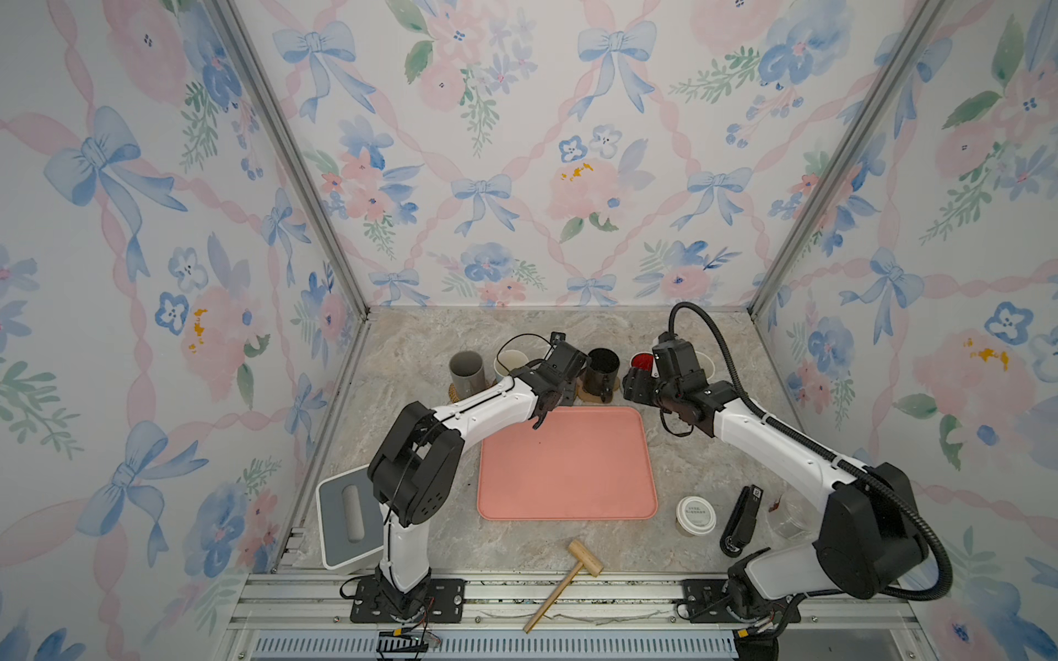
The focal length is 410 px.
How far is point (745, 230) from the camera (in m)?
1.058
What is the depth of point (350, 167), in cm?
93.0
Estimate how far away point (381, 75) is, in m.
0.801
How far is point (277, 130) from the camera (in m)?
0.836
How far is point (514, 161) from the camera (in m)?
0.934
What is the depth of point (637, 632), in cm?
72.8
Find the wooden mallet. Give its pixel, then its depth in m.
(589, 564), 0.780 m
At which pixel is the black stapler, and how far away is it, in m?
(738, 532), 0.795 m
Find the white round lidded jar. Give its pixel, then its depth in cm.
(696, 515), 79.2 cm
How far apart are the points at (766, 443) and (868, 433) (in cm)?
49.4
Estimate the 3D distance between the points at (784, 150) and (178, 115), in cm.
112.9
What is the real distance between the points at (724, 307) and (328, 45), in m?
1.164
